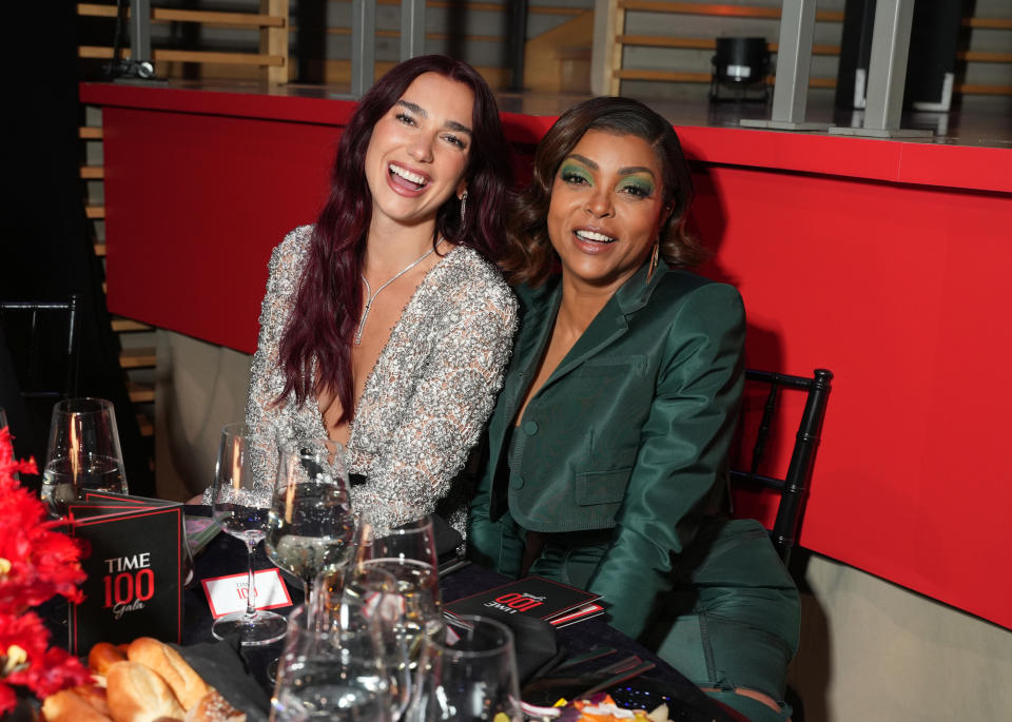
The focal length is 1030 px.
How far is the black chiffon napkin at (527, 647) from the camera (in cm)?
122.4
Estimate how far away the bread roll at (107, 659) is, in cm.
107.2
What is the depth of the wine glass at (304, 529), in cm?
119.5
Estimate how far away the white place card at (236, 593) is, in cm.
141.1
